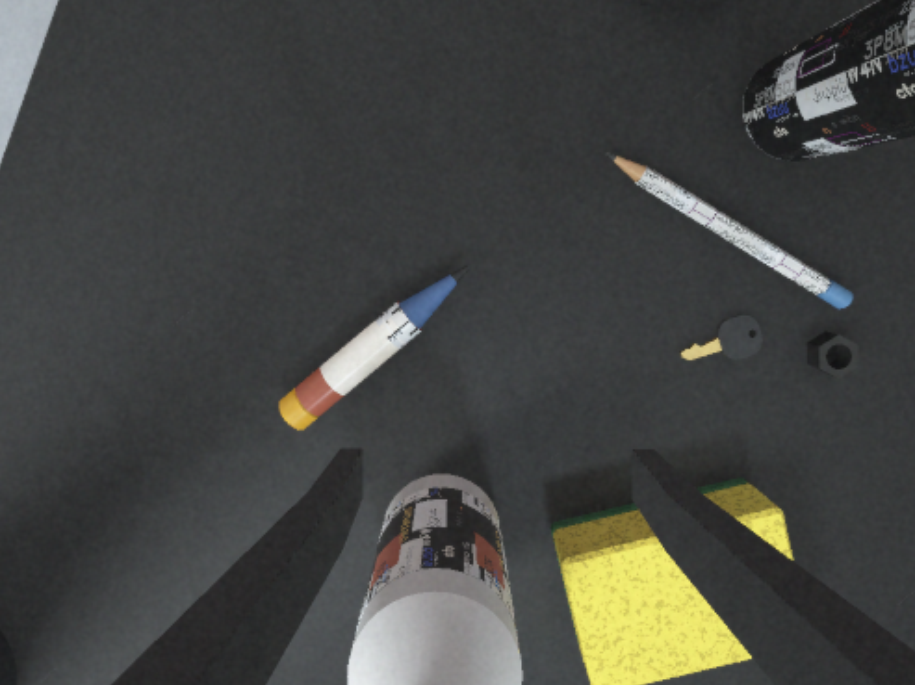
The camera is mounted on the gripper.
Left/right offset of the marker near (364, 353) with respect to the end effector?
5.7 cm to the left
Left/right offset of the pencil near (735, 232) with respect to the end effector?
12.5 cm to the right
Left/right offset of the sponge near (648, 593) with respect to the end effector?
7.6 cm to the right
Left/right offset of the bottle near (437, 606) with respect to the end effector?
1.9 cm to the left
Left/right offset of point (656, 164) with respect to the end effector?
8.8 cm to the right
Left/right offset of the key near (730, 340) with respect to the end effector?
12.6 cm to the right
